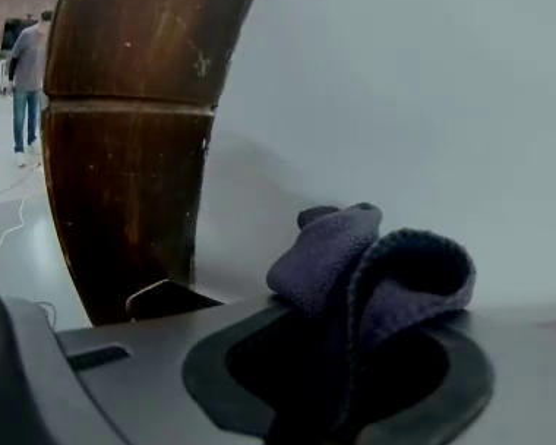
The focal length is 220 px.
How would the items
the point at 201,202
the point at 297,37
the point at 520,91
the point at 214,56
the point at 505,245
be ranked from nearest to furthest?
the point at 520,91
the point at 505,245
the point at 297,37
the point at 214,56
the point at 201,202

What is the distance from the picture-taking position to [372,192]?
13.0cm

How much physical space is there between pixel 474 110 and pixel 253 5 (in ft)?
0.65

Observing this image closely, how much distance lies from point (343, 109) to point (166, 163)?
0.526ft

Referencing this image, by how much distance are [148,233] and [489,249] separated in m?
0.28

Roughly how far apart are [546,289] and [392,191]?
132 mm

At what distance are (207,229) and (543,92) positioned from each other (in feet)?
1.00

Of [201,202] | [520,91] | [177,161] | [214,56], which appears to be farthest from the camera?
[201,202]

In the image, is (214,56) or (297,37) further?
(214,56)

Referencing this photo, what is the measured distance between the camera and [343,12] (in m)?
0.10

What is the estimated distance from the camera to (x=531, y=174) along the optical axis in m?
0.07

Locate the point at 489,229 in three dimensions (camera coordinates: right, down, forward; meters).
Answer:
(0.120, 0.009, 0.091)

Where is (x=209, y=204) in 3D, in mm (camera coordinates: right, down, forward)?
(-71, -18, 238)

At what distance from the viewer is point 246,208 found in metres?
0.21

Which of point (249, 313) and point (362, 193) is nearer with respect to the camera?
point (249, 313)

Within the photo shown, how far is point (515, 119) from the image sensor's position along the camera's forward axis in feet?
0.21

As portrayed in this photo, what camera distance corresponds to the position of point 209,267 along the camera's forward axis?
27.5 cm

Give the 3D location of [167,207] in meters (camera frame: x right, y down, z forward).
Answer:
(-0.110, -0.013, 0.223)

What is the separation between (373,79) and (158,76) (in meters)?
0.16

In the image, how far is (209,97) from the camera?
0.617 ft

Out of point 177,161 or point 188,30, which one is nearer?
point 188,30

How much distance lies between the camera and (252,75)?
16.6cm

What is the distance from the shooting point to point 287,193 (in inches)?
6.92
